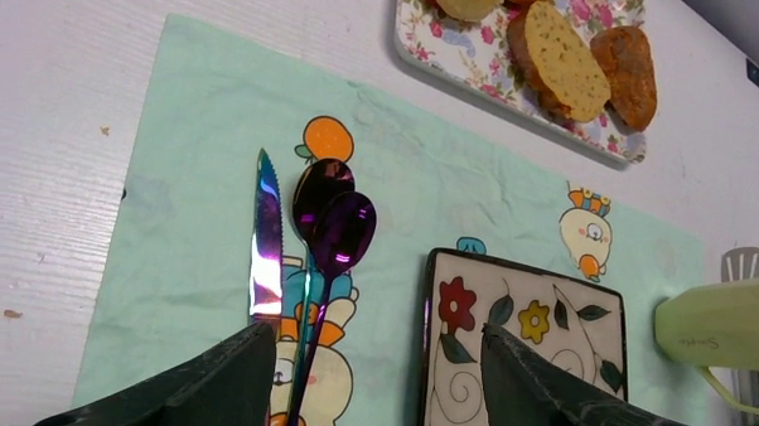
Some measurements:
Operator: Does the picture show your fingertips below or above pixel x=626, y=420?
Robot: The fingertips appear above pixel x=626, y=420 in the picture.
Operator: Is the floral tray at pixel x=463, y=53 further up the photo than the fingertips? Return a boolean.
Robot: True.
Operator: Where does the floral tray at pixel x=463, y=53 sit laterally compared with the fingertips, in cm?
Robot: 5.9 centimeters to the right, roughly.
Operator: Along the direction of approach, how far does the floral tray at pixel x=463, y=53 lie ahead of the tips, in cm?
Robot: 31.1 centimeters or so.
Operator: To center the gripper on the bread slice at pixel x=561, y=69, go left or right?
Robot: Going by the photo, right.
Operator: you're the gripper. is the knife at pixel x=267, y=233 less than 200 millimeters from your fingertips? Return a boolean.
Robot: true
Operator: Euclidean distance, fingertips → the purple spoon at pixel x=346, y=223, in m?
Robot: My estimate: 0.160 meters.
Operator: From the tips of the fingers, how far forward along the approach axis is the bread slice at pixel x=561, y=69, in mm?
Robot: 326 millimeters more.
